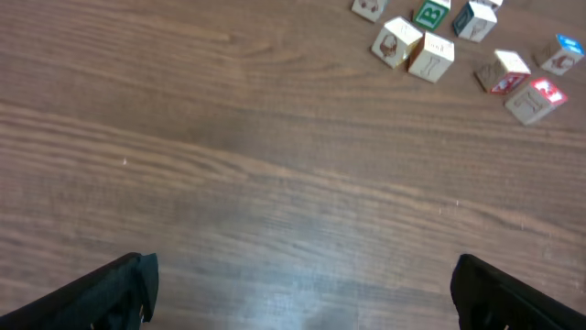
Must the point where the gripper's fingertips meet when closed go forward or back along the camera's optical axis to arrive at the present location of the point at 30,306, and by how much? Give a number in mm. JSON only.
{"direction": "back", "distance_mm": 29}

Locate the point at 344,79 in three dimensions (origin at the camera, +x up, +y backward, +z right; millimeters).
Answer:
(78, -266, 45)

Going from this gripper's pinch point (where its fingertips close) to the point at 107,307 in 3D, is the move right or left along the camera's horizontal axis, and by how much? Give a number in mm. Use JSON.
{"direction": "left", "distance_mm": 49}

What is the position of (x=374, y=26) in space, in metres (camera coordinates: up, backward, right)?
(0.154, -0.325, 0.088)

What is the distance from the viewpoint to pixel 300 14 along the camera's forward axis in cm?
30.3

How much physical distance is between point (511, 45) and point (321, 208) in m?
0.38

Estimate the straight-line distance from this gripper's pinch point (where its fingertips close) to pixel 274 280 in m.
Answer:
0.07

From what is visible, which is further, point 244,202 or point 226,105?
point 226,105

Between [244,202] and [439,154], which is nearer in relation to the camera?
[244,202]

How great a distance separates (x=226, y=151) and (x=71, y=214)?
91 millimetres

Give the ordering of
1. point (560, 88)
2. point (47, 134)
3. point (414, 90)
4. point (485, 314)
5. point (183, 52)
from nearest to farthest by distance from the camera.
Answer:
point (485, 314), point (47, 134), point (183, 52), point (414, 90), point (560, 88)

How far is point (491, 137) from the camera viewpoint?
27.3cm

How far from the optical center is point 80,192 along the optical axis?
0.16 meters

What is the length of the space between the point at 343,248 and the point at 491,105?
0.772ft

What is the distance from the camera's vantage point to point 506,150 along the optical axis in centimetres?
26.9

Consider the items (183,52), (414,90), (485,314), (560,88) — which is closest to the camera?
(485,314)

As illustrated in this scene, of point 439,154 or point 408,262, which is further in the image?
point 439,154

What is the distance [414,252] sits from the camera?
193 mm

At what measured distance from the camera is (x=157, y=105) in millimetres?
205

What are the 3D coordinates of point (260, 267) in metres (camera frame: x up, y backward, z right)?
(-0.056, -0.165, -0.019)

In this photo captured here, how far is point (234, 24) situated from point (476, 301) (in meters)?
0.28

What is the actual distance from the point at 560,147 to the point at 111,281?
0.38m

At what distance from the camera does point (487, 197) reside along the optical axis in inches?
9.17

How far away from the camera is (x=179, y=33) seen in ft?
0.81

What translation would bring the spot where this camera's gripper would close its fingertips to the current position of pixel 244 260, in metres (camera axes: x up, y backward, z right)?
(-0.019, -0.070, -0.027)

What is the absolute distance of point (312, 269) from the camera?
0.17 meters

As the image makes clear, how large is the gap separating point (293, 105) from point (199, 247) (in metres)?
0.13
